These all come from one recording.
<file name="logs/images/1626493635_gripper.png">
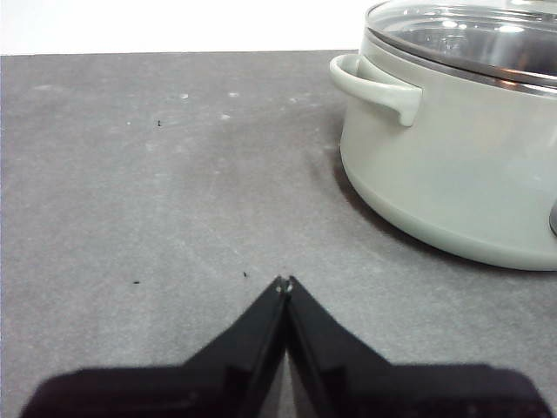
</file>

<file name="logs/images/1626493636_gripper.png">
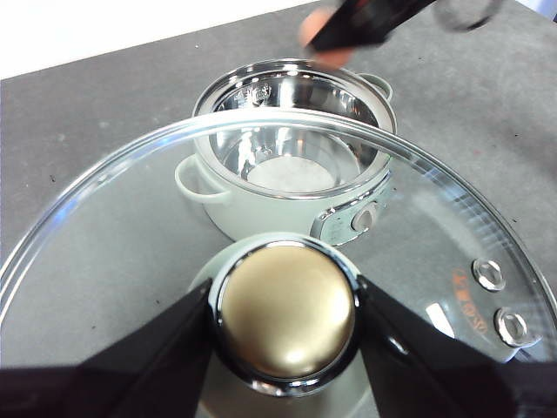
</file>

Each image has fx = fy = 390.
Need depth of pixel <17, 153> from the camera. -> 59.5 centimetres
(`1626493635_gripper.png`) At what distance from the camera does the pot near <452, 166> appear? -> 23.9 centimetres
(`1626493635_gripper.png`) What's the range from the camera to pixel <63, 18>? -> 61.7 centimetres
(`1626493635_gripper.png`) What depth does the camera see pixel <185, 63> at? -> 62.6 centimetres
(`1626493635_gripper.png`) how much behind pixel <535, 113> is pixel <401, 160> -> 5.7 centimetres
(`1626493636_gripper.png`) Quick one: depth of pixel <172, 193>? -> 56.0 centimetres
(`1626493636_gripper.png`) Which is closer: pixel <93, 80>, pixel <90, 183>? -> Pixel <90, 183>
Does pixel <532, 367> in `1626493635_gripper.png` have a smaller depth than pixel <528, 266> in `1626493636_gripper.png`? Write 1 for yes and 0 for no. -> 0
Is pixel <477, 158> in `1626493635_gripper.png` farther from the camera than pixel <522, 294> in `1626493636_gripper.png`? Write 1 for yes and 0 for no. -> 1
